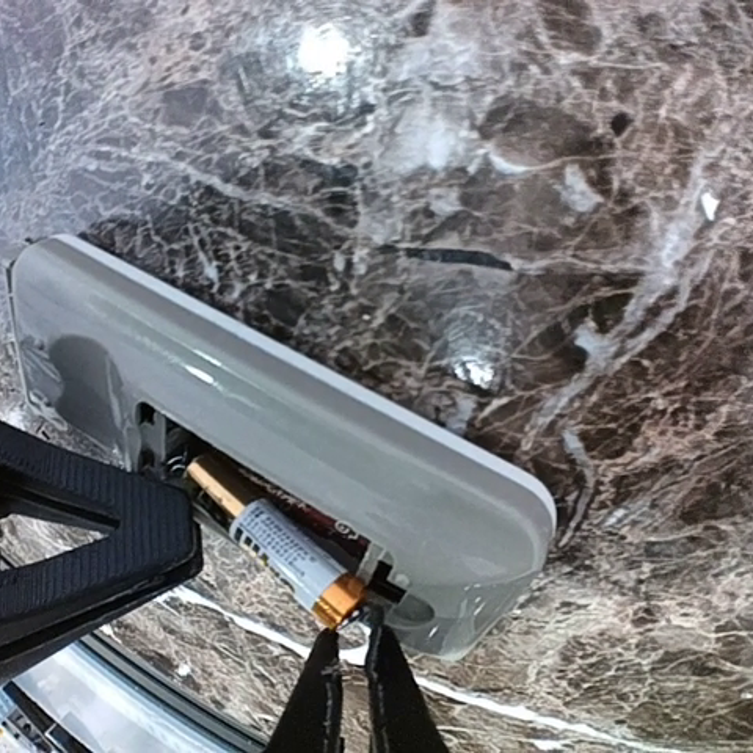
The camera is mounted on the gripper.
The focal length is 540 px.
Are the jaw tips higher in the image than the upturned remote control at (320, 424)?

No.

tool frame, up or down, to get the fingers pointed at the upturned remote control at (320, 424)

Move the gripper up.

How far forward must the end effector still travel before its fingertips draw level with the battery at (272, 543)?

That'd be 0.4 in.

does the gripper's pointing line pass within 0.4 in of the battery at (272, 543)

No

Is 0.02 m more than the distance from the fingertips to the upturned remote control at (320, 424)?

No

